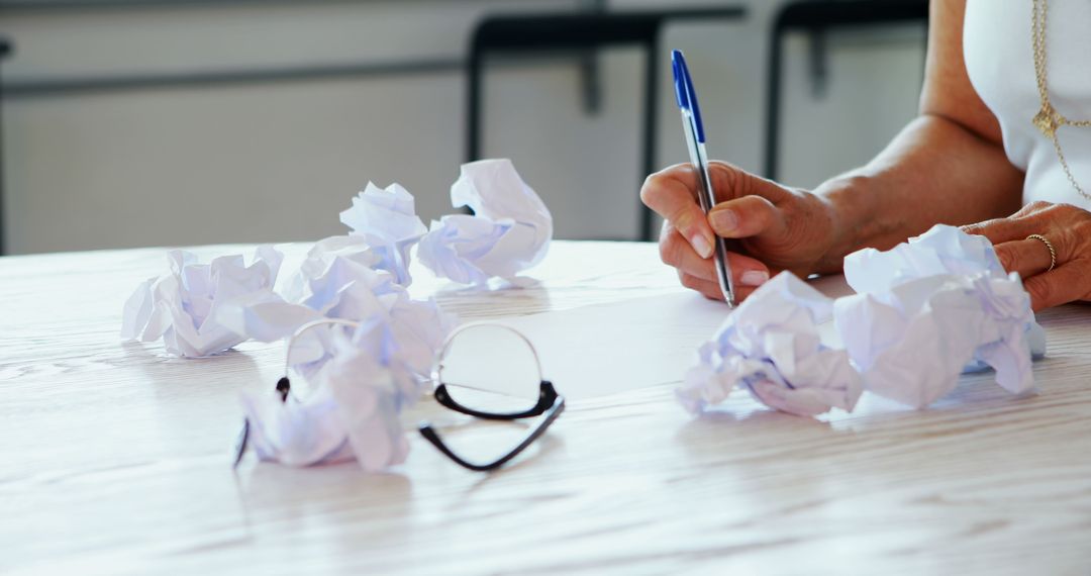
the black eyeglass frame @ (441, 397) estimated length (millimeters) = 139
the blue ballpoint pen len (millimeters) = 145
the black eyeglass frame @ (441, 397) camera distance (millimeters) = 811
